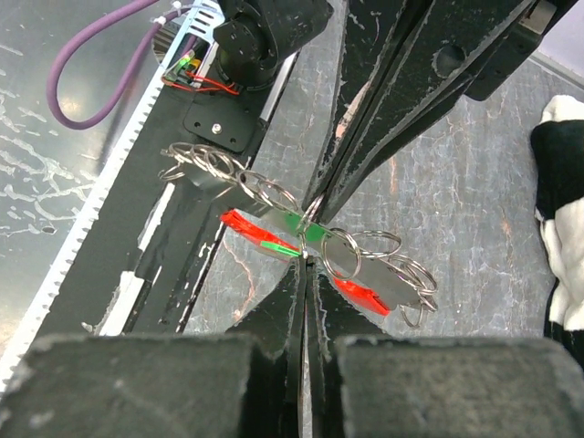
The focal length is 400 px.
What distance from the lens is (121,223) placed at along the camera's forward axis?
0.39 metres

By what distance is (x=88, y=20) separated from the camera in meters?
0.42

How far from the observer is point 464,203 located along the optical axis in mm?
493

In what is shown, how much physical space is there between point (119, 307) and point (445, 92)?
342 millimetres

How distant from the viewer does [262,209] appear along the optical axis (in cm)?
18.0

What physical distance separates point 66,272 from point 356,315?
358 millimetres

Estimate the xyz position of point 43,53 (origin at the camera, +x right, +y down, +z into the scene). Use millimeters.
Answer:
(-245, -164, 399)

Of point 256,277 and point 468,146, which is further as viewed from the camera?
point 468,146

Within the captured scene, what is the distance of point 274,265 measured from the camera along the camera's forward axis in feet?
1.38

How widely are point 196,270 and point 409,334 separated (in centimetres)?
24.6

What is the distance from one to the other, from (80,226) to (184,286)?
0.11 meters

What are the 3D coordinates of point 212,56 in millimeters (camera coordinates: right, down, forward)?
(-88, -181, 442)

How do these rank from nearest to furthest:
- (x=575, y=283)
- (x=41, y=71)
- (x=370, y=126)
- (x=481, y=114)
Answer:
(x=370, y=126) → (x=41, y=71) → (x=575, y=283) → (x=481, y=114)

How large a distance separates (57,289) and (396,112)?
0.36 metres

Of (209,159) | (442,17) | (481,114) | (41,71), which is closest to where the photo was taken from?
(442,17)

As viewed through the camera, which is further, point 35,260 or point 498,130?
point 498,130

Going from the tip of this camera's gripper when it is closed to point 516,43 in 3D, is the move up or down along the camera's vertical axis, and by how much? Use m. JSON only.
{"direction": "up", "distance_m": 0.074}

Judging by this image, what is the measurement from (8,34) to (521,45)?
1.507ft

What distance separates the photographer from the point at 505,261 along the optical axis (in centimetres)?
49.2

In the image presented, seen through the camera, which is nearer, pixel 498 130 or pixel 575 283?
pixel 575 283

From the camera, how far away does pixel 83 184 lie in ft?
1.27

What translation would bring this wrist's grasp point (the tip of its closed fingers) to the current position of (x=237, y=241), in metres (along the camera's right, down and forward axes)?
(-0.062, 0.006, 0.266)

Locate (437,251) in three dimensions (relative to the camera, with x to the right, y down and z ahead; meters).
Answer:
(0.177, 0.039, 0.470)

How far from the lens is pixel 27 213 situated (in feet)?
1.22

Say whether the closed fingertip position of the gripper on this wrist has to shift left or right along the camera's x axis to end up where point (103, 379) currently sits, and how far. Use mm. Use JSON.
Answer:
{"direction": "left", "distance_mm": 21}

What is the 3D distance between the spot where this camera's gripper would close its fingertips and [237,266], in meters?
0.27

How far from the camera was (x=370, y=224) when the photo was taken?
455mm
